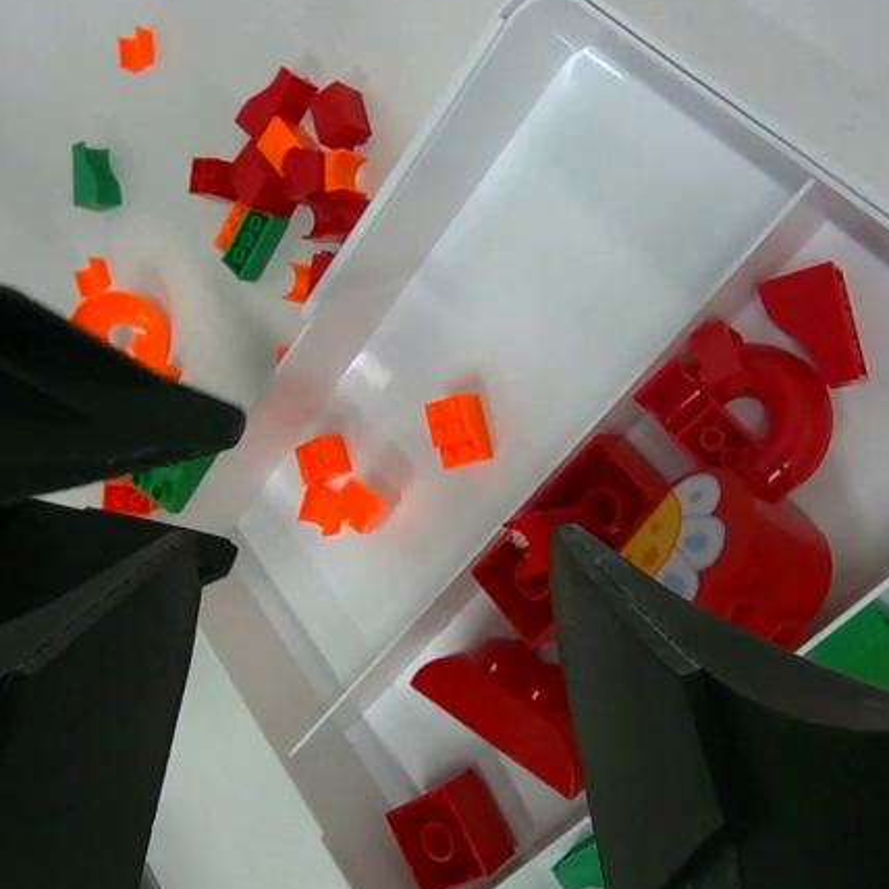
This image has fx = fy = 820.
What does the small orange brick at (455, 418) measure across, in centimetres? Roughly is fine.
~2 cm

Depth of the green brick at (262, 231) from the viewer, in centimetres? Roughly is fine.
~35 cm

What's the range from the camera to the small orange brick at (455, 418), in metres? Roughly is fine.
~0.29 m

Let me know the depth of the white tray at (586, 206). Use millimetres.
~269 mm

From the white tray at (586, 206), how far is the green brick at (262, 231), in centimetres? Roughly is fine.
~14 cm

